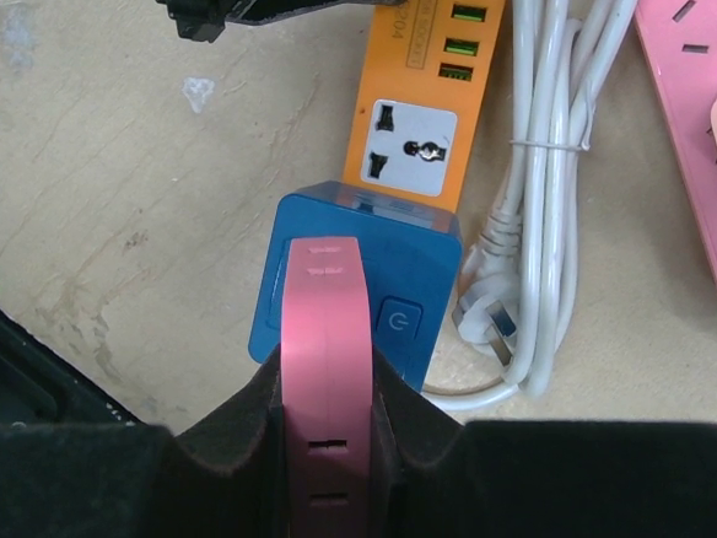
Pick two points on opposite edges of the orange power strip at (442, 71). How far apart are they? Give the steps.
Physical size ≈ 4.8 cm
Opposite edges: (367, 53), (486, 82)
Size in the image = √((486 − 367)² + (82 − 53)²) = 122 px
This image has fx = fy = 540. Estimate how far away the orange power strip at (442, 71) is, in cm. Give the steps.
Distance from the camera = focal length × physical size ÷ size in the image = 540 × 4.8 ÷ 122 = 21.2 cm
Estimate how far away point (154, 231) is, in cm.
28.4
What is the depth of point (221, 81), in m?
0.259
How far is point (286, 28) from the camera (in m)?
0.247
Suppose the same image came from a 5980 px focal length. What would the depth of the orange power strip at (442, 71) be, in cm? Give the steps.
Distance from the camera = focal length × physical size ÷ size in the image = 5980 × 4.8 ÷ 122 = 235.3 cm
